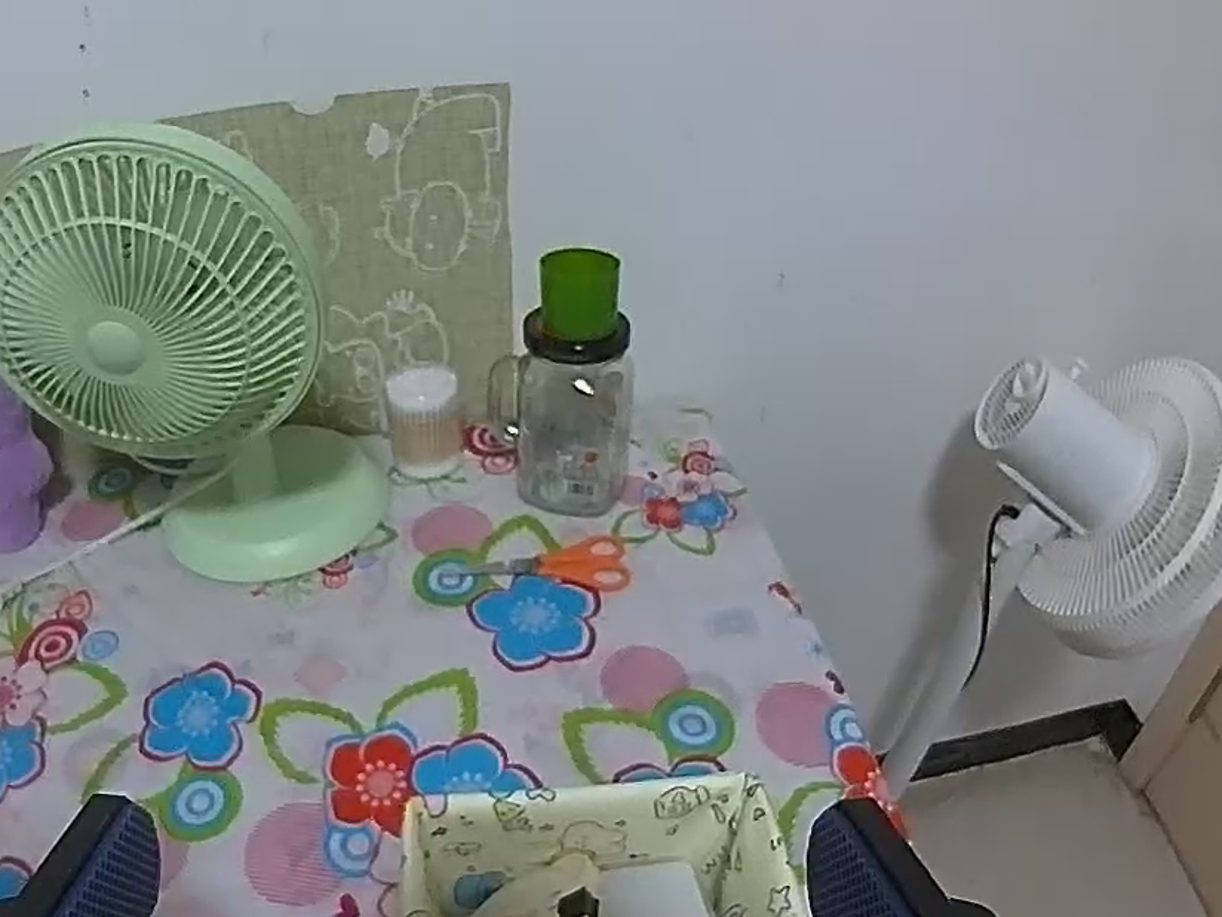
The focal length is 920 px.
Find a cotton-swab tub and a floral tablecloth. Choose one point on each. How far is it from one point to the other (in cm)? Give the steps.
Cotton-swab tub: pixel (423, 423), depth ≈ 67.2 cm
Floral tablecloth: pixel (252, 735), depth ≈ 52.0 cm
Difference across the image ≈ 22.4 cm
Depth difference = 67.2 - 52.0 = 15.2 cm
Total distance = √(difference across the image² + depth difference²) = √(22.4² + 15.2²) = 27.1 cm
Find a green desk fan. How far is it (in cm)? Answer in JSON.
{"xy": [163, 349], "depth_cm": 45.7}
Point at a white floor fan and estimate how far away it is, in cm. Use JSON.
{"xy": [1120, 512], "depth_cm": 64.2}
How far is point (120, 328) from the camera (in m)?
0.444
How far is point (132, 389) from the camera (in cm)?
47.4
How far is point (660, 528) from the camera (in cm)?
64.8
